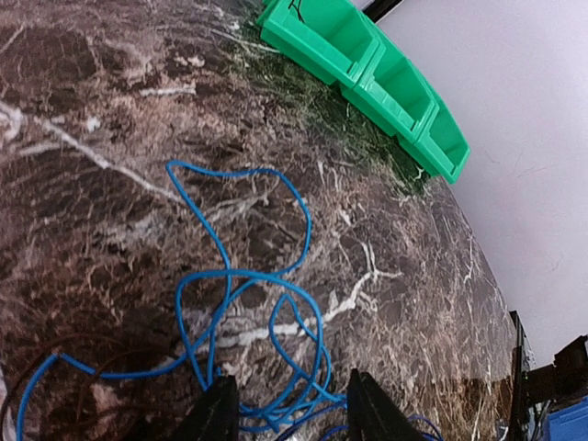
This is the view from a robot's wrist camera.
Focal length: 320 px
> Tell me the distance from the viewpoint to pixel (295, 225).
About 19.6cm
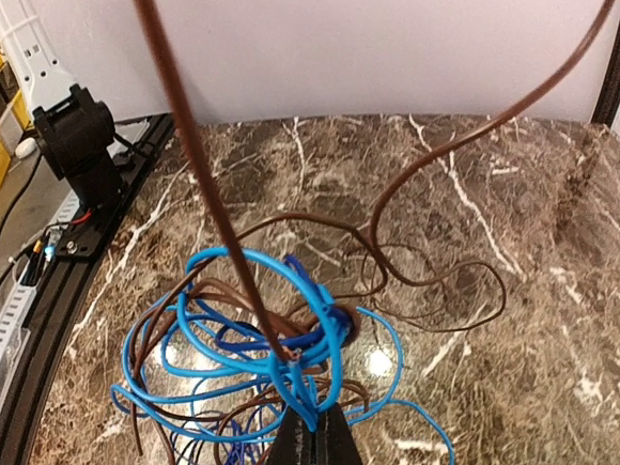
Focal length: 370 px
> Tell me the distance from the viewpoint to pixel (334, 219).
About 34.6cm
